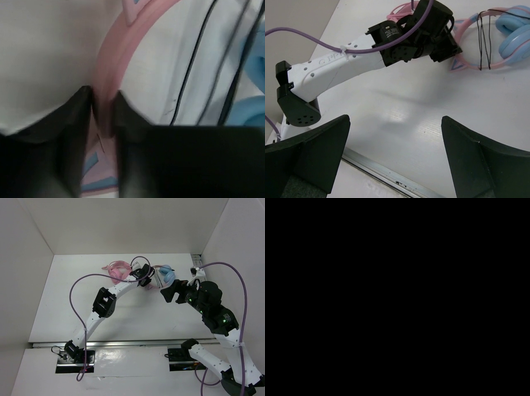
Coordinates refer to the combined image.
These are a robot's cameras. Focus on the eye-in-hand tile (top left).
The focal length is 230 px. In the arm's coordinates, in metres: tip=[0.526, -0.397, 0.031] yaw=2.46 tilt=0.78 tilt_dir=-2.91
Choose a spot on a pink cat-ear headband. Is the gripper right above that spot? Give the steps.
Pink cat-ear headband: pixel (123, 36)
Going straight down, the gripper lands at: (94, 88)
Gap right in the picture ~ -0.003 m
Gap up in the picture ~ 0.042 m
Picture right, in the arm's axes = (cos(yaw), sin(yaw)) = (cos(2.46), sin(2.46)) = (-0.777, 0.630)
Picture up, in the arm's axes = (-sin(yaw), cos(yaw)) = (-0.630, -0.777)
Move = gap right * picture right + gap up * picture up = -0.003 * (-0.777, 0.630) + 0.042 * (-0.630, -0.777) = (-0.024, -0.035) m
New position = tip + move = (0.526, -0.397) + (-0.024, -0.035) = (0.502, -0.432) m
Distance to move = sqrt((-0.024)**2 + (-0.035)**2) = 0.042 m
Lined up (within 0.02 m)? 0.042 >= 0.02, so no
